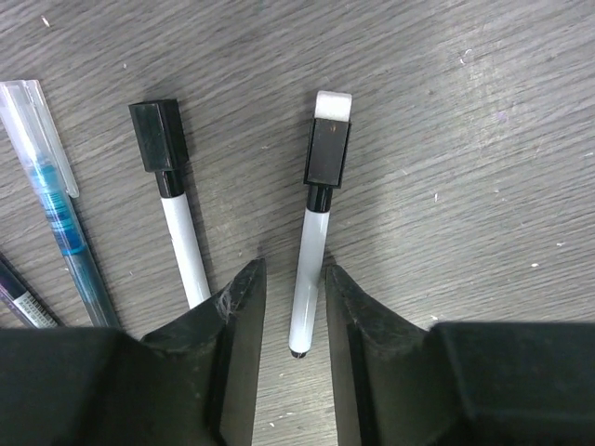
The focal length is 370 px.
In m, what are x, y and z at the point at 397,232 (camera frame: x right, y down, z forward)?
(0.039, 0.003, 0.142)

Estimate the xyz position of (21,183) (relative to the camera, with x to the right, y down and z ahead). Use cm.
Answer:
(-11.1, -1.7, 14.4)

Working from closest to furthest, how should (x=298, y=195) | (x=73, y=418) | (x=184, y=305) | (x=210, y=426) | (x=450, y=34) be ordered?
(x=73, y=418) → (x=210, y=426) → (x=450, y=34) → (x=298, y=195) → (x=184, y=305)

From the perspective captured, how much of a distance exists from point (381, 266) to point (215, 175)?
75mm

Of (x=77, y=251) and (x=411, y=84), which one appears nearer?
(x=411, y=84)

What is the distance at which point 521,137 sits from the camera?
4.89 inches

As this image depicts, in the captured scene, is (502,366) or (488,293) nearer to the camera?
(502,366)

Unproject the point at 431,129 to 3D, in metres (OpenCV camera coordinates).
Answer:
(0.046, -0.033, 0.125)

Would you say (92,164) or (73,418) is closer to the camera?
(73,418)

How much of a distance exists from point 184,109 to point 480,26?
0.100 metres

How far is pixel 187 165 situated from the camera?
13.7cm

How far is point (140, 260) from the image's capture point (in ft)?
0.509

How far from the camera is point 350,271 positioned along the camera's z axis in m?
0.151

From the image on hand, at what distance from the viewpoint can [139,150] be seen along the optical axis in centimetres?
13.5

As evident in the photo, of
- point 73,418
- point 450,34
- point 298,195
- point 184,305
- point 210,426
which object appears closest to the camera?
point 73,418

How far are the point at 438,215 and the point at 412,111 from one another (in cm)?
4.0

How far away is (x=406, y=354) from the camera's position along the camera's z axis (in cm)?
4.5

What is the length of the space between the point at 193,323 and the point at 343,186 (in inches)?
3.02

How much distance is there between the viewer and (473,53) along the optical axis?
0.376 ft

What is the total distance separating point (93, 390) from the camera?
33mm

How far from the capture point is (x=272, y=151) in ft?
0.434

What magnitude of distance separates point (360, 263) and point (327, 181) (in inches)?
1.68

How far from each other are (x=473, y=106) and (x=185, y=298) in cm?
13.7
